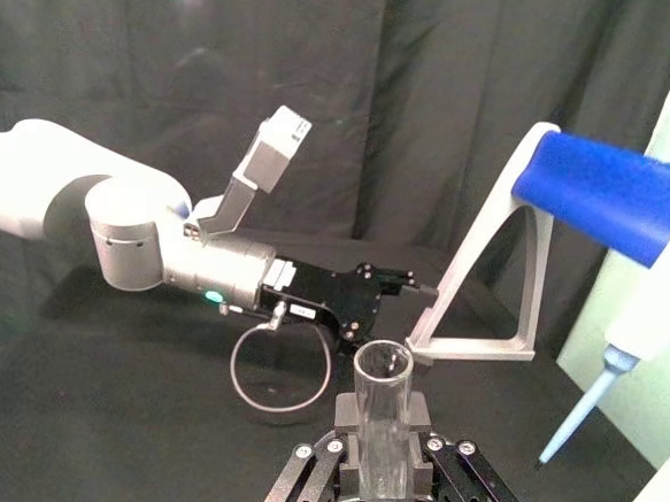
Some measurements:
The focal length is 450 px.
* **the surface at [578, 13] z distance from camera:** 71.3 centimetres
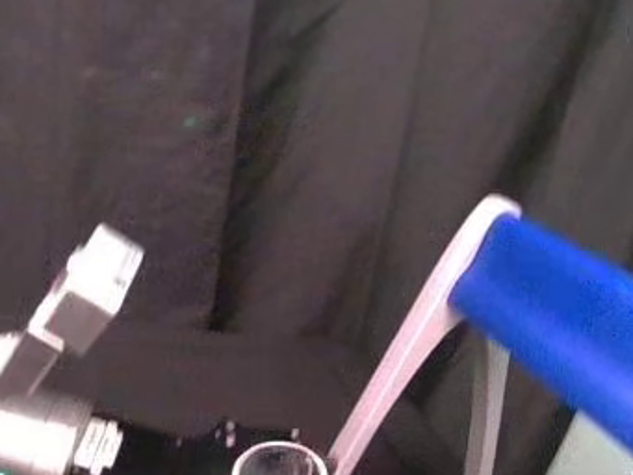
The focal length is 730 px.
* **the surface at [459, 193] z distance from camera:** 87.4 centimetres
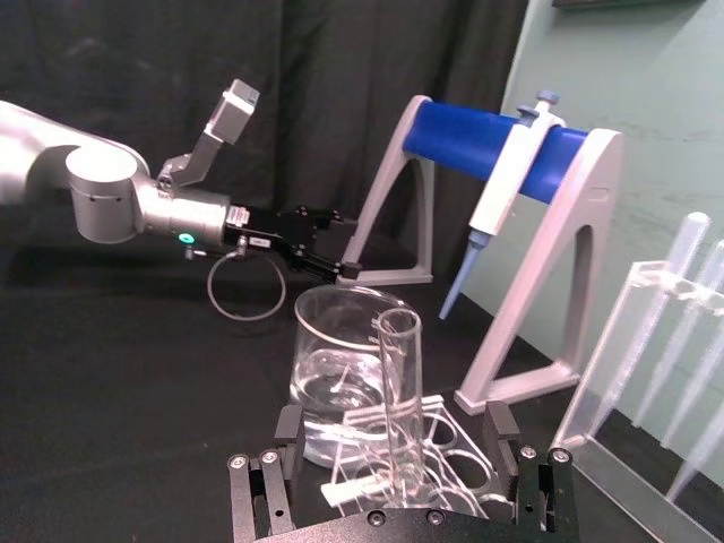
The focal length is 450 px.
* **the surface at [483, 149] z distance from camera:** 47.8 centimetres
